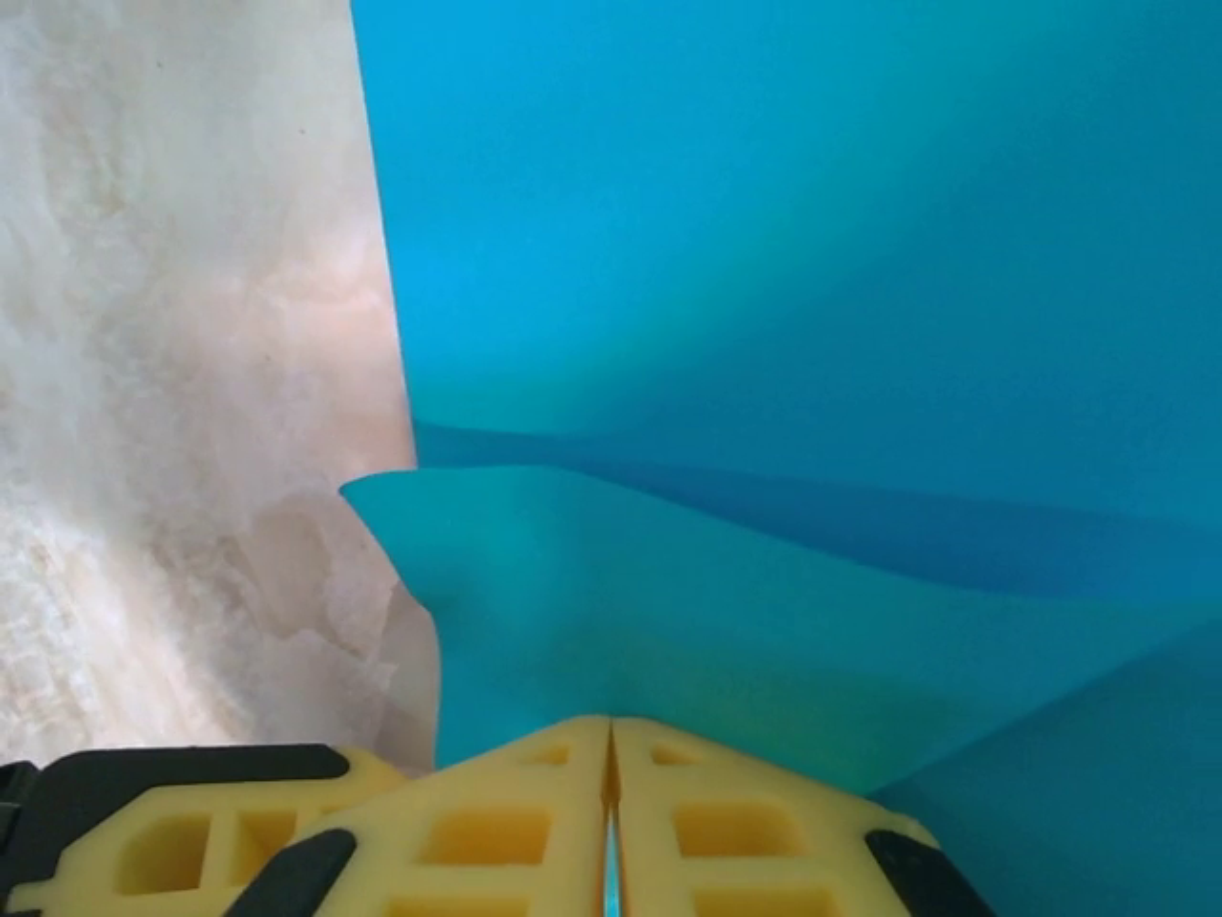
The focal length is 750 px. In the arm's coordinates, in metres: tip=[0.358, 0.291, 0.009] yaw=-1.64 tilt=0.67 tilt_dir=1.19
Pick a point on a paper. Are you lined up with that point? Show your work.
Paper: pixel (802, 631)
Spot straight below the gripper: (620, 747)
Error right in the picture ≈ 0.022 m
Error up in the picture ≈ 0.024 m
Picture right, in the arm's axes = (cos(yaw), sin(yaw)) = (cos(-1.64), sin(-1.64)) = (-0.069, -0.998)
Picture up, in the arm's axes = (-sin(yaw), cos(yaw)) = (0.998, -0.069)
Move = error right × picture right + error up × picture up = 0.022 × (-0.069, -0.998) + 0.024 × (0.998, -0.069) = (0.022, -0.024) m
Target = tip + move = (0.358, 0.291) + (0.022, -0.024) = (0.380, 0.267) m
Length of the move = √(0.022² + (-0.024)²) = 0.033 m
Lined up (within 0.02 m)? 0.033 ≥ 0.02, so no
